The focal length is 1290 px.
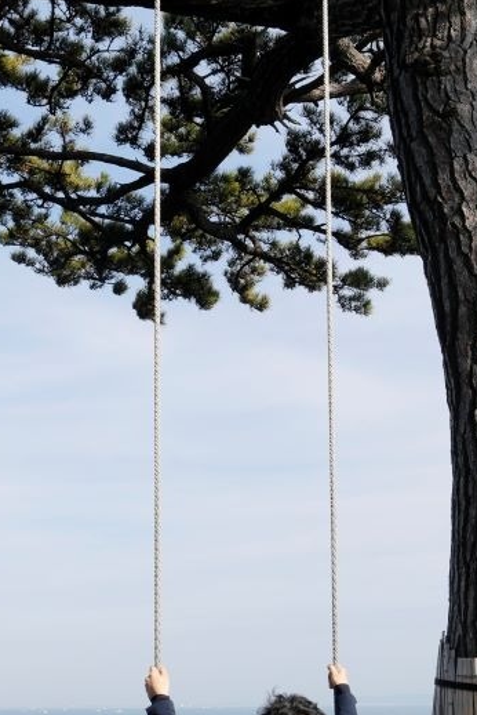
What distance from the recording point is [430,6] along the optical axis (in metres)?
4.47

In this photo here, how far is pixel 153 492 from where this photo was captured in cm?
309

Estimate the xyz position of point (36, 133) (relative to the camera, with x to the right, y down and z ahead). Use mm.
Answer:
(-1243, -1380, 8050)

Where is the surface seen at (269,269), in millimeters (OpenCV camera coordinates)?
(226, -631, 9350)

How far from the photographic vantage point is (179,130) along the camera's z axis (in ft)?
26.0

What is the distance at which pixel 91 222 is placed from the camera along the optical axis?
8.41 m

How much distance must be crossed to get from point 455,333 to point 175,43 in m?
3.67

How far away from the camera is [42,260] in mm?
9490

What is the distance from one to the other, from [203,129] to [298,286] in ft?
6.32

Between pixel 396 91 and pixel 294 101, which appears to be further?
pixel 294 101

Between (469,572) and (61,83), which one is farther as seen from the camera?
(61,83)

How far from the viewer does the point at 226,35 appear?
23.8ft

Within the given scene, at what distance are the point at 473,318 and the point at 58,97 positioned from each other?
4.16m

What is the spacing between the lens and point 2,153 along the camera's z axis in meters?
8.09

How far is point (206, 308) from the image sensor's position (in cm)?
967

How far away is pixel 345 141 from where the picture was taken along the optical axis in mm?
8142

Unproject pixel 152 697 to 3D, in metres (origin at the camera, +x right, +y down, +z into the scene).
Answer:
(-0.21, 0.83, 3.17)

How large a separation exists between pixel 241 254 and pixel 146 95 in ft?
5.55

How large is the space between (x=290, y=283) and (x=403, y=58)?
479 centimetres

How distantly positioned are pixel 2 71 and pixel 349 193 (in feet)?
7.55
